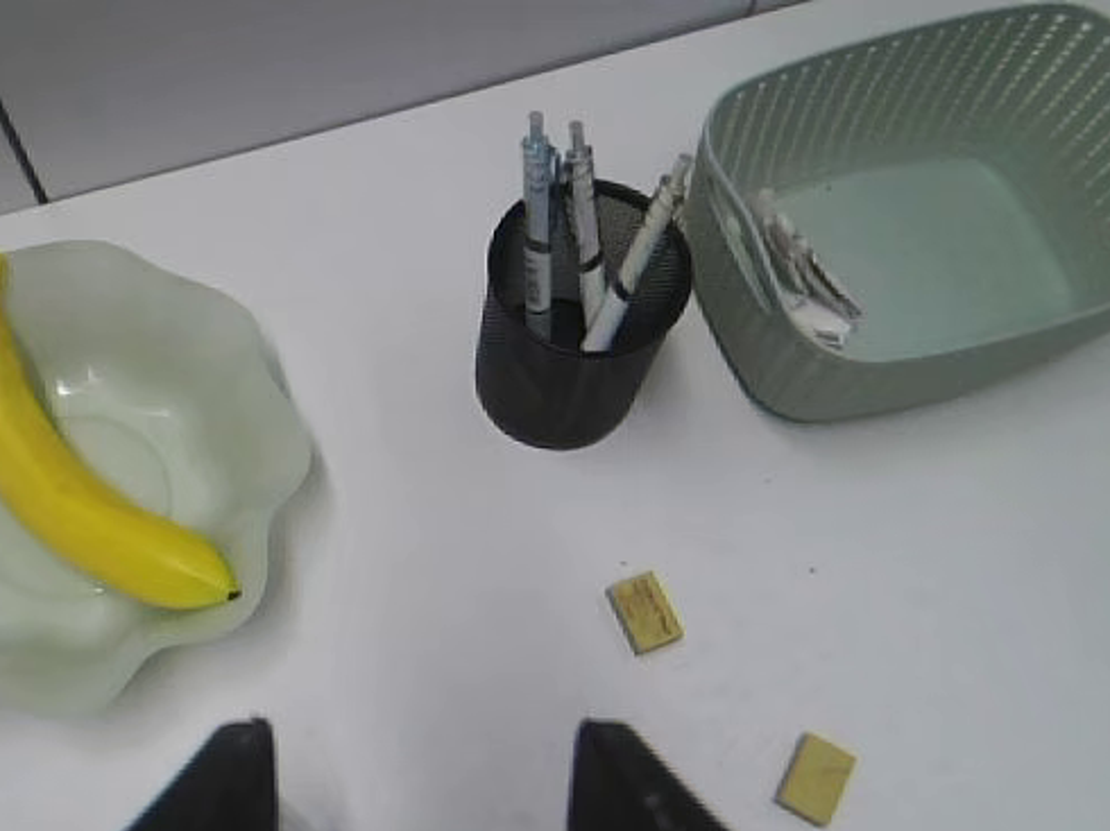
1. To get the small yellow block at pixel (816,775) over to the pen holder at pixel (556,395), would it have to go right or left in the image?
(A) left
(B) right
A
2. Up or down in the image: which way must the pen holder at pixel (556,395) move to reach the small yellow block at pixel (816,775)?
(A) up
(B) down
B
